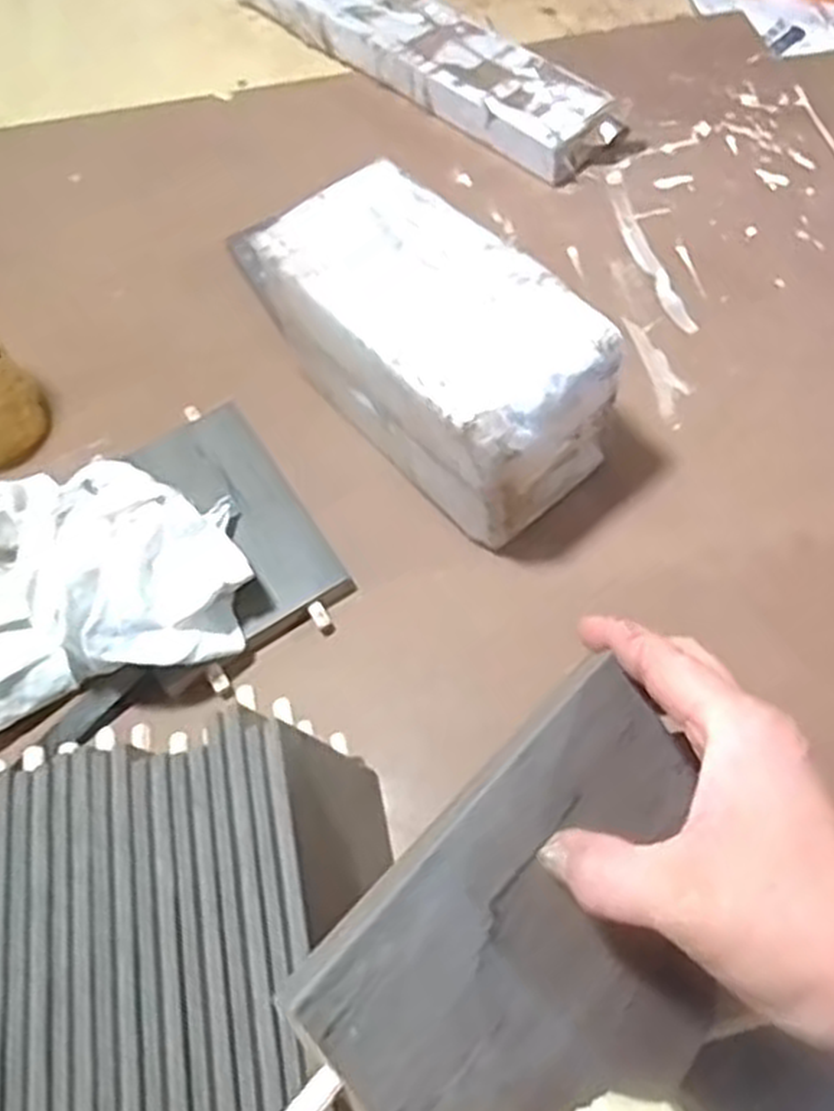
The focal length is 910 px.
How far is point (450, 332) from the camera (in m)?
0.482
